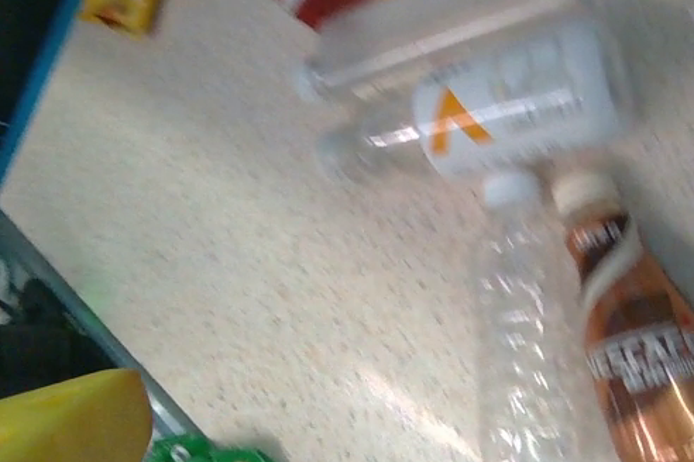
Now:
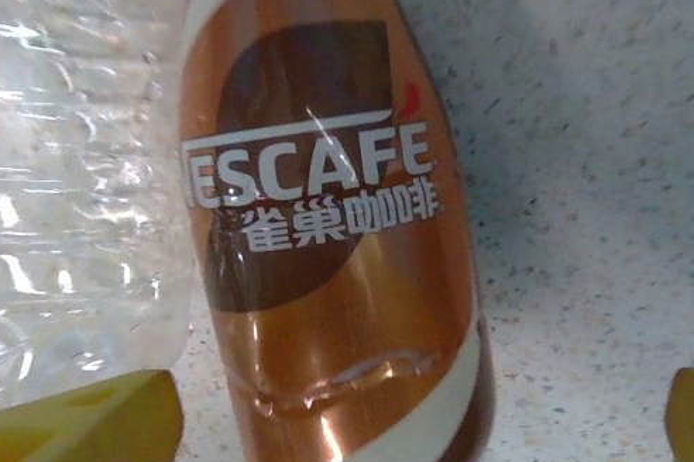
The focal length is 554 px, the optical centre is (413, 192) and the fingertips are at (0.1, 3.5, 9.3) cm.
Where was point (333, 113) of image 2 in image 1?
[652, 330]
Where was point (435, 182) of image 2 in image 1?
out of view
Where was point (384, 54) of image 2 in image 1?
[670, 305]
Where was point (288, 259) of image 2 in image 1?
[645, 394]
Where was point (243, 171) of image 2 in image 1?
[619, 359]
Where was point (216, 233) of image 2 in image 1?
[611, 389]
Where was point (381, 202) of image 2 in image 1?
[682, 366]
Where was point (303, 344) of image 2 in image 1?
[656, 433]
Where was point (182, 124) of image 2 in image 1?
[587, 348]
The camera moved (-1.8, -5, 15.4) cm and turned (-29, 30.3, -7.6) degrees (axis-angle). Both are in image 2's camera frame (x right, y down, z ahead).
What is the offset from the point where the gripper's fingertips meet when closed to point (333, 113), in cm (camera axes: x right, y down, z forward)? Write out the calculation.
Match in image 1: (652, 330)
Lens distortion: small
Corrected for the turn = (652, 330) rotated by (29, -30.3, 7.6) degrees = (340, 47)
Shift in y = 47 − 113 = -66 px
Pixels from centre = 47 − 192 = -145 px
Depth = (focal length × move down − pixels from centre × move ahead) ÷ shift = (554 × (-5) − (-145) × 15.4) ÷ (-66) = (-2770 − (-2233)) ÷ (-66) = -537 ÷ (-66) = 8.1 cm
Right of the camera = (x − centre x) × depth ÷ focal length = (333 − 413) × 8.1 ÷ 554 = -1.2 cm
Down from the camera = (y − centre y) × depth ÷ focal length = (113 − 192) × 8.1 ÷ 554 = -1.2 cm
From the fingertips = (right, down, depth) − fingertips = (-1.2, -1.2, 8.1) − (0.1, 3.5, 9.3) = (-1.3, -4.7, -1.2) cm
Between the fingers? no
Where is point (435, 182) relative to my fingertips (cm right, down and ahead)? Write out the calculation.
Match in image 1: out of view, so can't triangulate
Depth ≈ 9.6 cm
Right of the camera = (x − centre x) × depth ÷ focal length = (435 − 413) × 9.6 ÷ 554 = 0.4 cm
Down from the camera = (y − centre y) × depth ÷ focal length = (182 − 192) × 9.6 ÷ 554 = -0.2 cm
From the fingertips = (right, down, depth) − fingertips = (0.4, -0.2, 9.6) − (0.1, 3.5, 9.3) = (0.3, -3.7, 0.3) cm
Between the fingers? no
